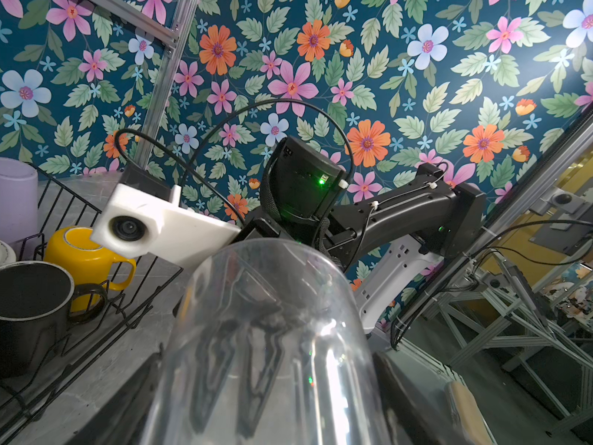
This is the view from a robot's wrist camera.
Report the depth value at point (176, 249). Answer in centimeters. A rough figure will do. 17
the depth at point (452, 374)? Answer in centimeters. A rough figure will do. 87
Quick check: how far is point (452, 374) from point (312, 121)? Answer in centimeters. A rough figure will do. 89
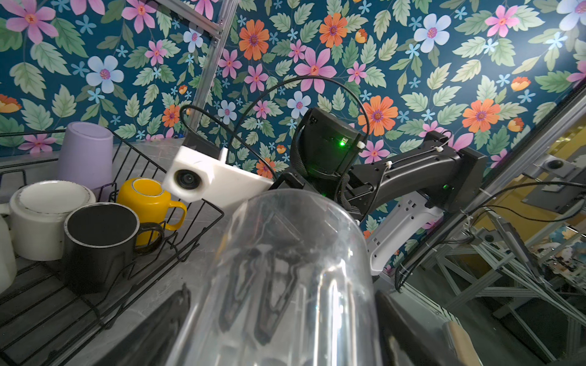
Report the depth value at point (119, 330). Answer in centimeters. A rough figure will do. 30
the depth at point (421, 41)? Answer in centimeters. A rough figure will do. 60
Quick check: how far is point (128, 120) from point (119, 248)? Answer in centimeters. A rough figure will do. 52
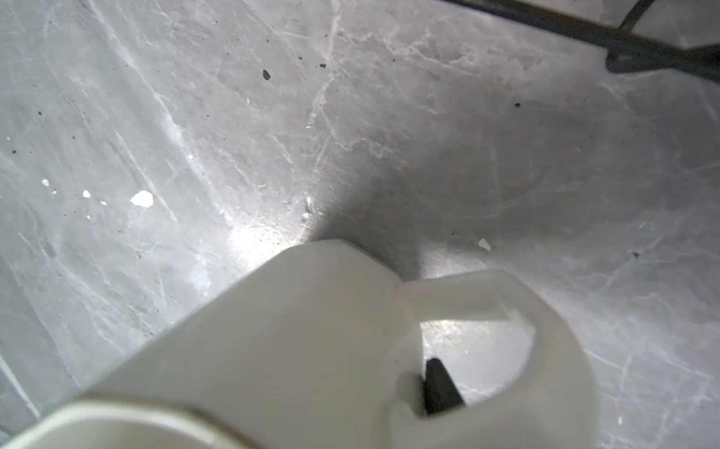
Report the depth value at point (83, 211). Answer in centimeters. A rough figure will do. 18
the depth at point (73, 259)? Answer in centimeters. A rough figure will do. 19
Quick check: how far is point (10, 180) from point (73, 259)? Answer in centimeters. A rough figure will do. 5
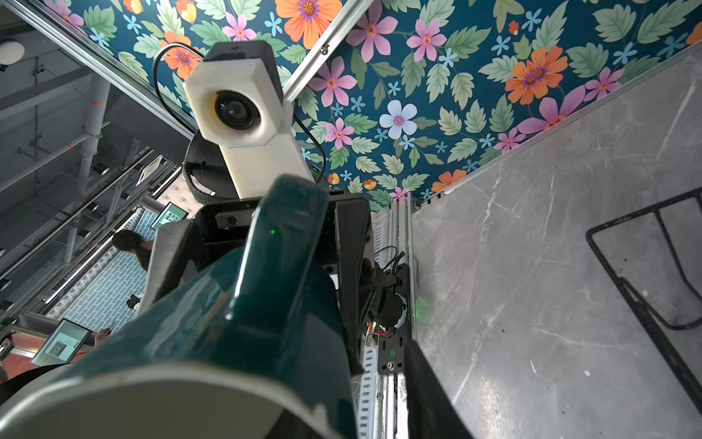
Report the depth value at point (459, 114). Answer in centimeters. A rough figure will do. 55
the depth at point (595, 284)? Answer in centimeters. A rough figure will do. 31
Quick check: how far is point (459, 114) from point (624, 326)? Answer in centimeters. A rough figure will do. 43
